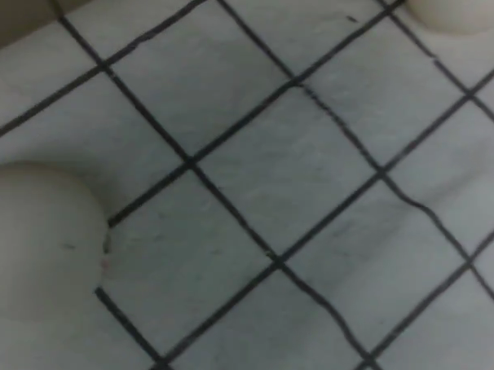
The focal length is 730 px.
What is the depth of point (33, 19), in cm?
20.8
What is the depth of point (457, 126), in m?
0.258
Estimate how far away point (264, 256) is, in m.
0.221
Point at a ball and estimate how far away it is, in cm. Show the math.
Position in the image: (26, 226)
Edge pixels: (15, 318), (34, 164)
Apparent size = sqrt((34 - 15)^2 + (318 - 164)^2) = 155 px
Actual size ≈ 4.0 cm
Distance = focal length * actual size / apparent size = 730 * 4.0 / 155 = 18.8 cm
